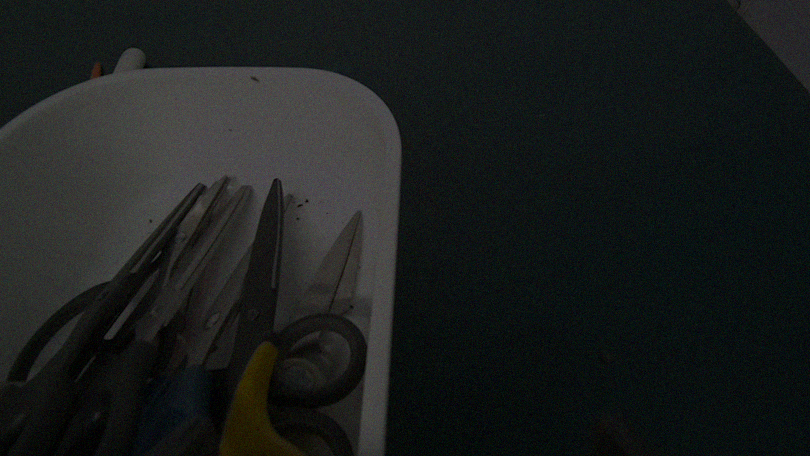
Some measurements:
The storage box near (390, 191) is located 7.5 centimeters from the end effector's fingertips.
